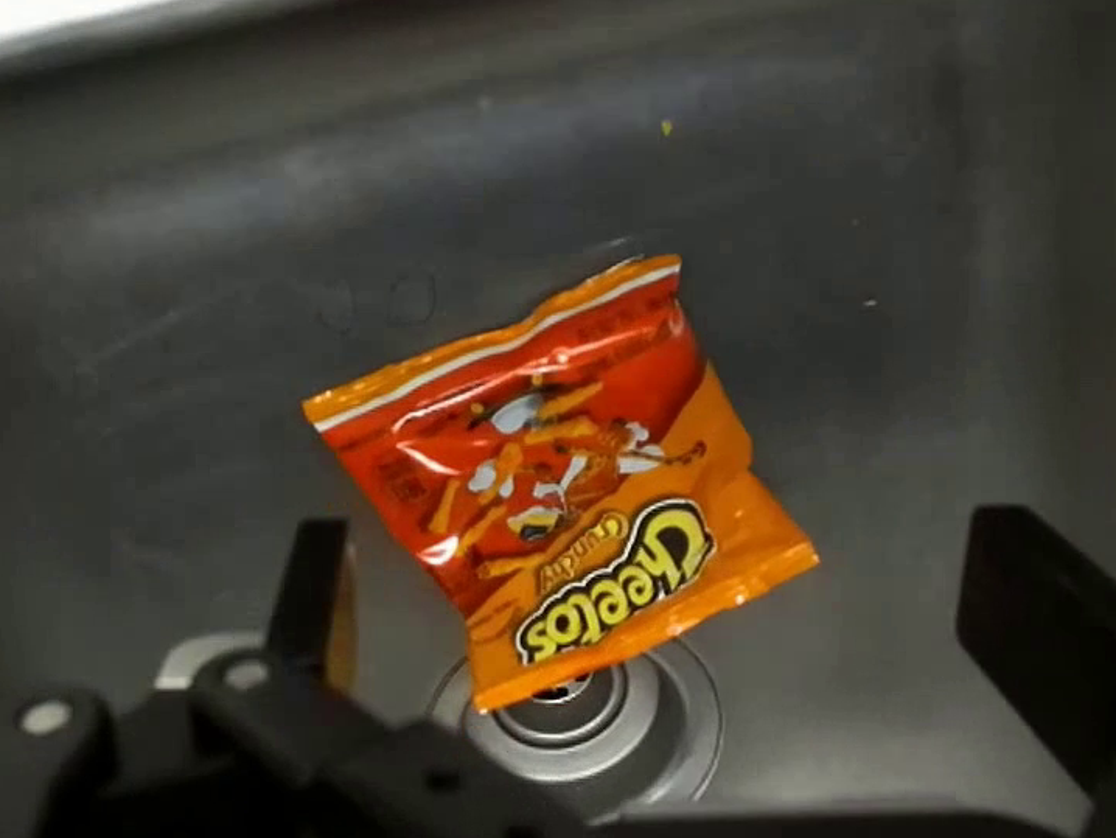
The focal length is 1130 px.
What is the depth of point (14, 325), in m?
0.342
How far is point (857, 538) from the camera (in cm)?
40.5
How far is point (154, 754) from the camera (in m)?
0.110
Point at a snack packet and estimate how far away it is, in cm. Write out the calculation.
Position in the image: (540, 445)
Edge pixels: (489, 331), (640, 652)
Size in the image = √((640 - 489)² + (652 - 331)²) = 355 px
True size ≈ 11.8 cm
Distance = focal length · true size / size in the image = 1130 · 11.8 / 355 = 37.6 cm
